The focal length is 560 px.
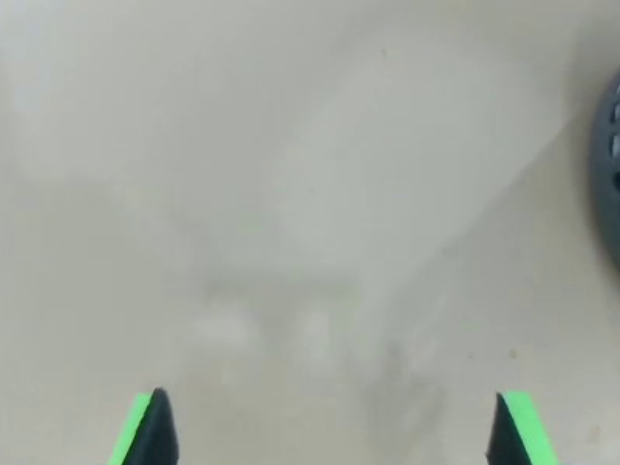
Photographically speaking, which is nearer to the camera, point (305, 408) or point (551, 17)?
point (305, 408)

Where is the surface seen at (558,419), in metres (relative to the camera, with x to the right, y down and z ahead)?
(0.143, 0.108, 0.288)

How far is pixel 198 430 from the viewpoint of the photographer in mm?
271

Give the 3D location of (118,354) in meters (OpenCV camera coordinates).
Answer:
(-0.099, 0.062, 0.273)

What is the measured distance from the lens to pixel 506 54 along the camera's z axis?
1.033 feet

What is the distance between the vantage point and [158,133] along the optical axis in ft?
0.95

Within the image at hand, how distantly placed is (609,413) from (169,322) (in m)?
0.26

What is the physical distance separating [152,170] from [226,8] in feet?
0.34

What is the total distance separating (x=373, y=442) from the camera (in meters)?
0.28

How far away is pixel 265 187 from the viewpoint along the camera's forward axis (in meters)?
0.29

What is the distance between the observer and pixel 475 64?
0.31 metres

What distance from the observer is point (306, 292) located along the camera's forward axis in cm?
28.5

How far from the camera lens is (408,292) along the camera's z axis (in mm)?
290

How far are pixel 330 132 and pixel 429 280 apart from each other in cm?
9.5

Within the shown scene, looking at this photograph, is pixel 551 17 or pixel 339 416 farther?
pixel 551 17

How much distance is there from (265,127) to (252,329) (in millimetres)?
107

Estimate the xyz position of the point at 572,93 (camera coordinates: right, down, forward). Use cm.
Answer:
(16.3, -8.8, 31.6)

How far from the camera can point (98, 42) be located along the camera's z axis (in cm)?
29.6

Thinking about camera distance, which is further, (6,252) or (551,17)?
(551,17)

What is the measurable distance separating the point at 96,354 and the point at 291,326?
10.3cm

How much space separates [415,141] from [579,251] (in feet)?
0.38
